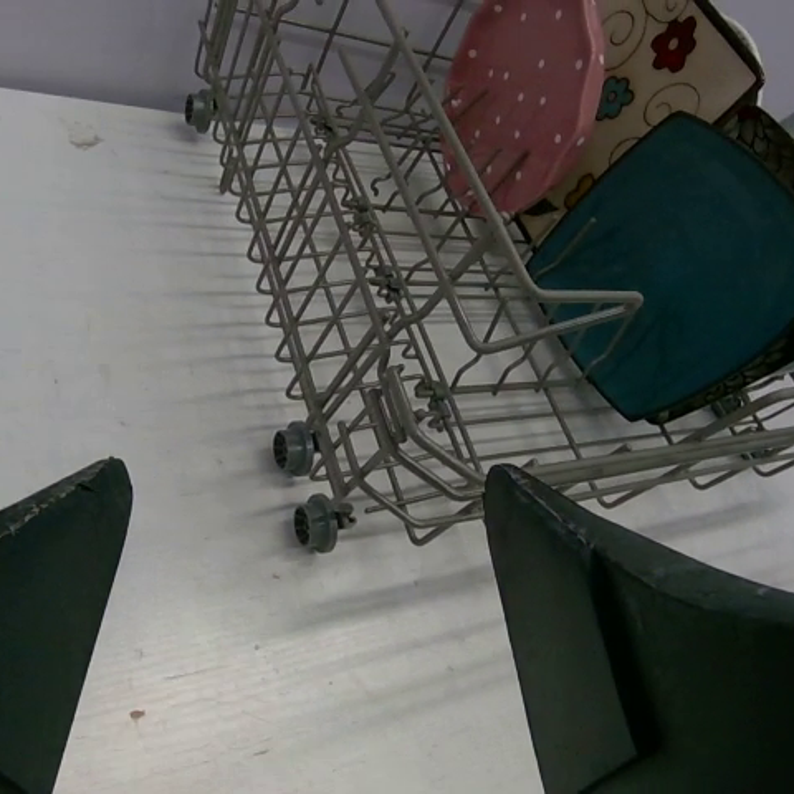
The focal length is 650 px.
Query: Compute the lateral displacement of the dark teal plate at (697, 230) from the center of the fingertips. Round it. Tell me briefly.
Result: Should be 0.27 metres to the right.
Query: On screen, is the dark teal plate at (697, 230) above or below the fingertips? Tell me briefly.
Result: In the frame, the dark teal plate at (697, 230) is above the fingertips.
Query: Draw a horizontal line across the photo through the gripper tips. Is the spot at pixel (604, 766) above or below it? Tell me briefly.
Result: In the photo, the spot at pixel (604, 766) is below the gripper tips.
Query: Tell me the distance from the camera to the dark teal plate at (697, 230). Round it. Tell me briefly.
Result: Depth: 0.46 metres.
